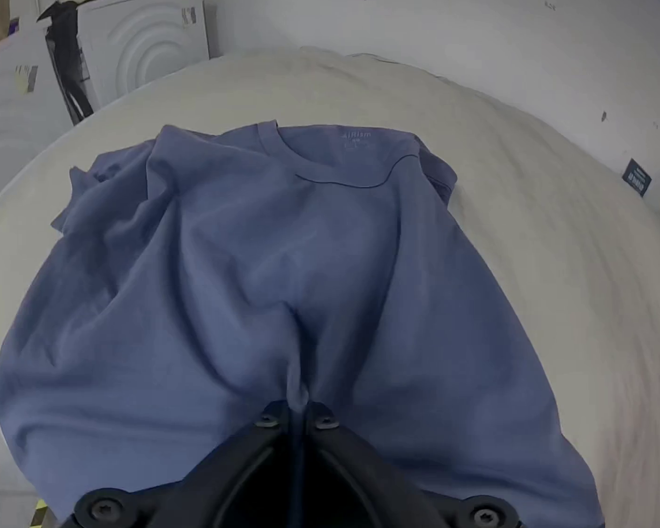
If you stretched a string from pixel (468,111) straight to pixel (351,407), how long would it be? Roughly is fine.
55 cm
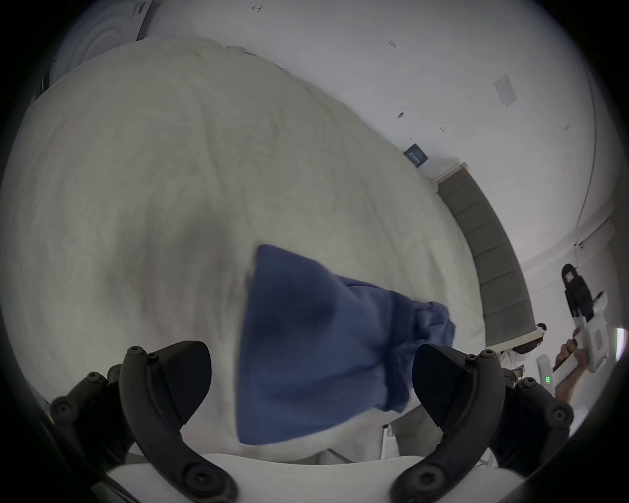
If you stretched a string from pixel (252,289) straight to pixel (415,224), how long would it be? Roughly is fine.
49 cm
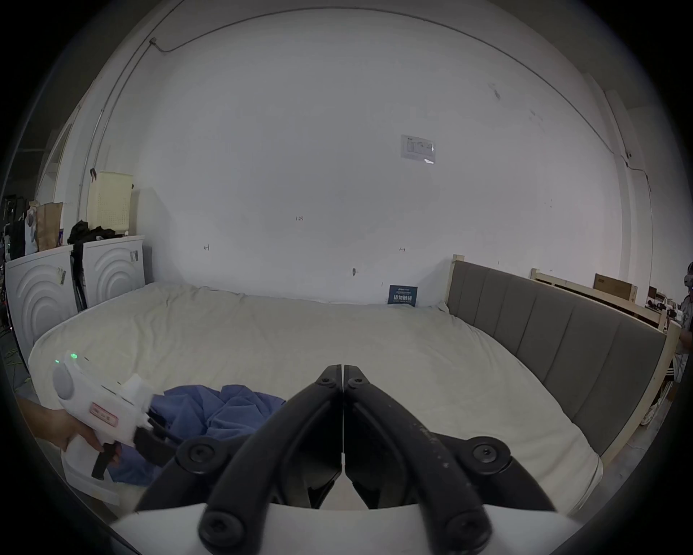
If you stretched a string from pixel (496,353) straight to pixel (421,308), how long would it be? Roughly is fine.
59 cm
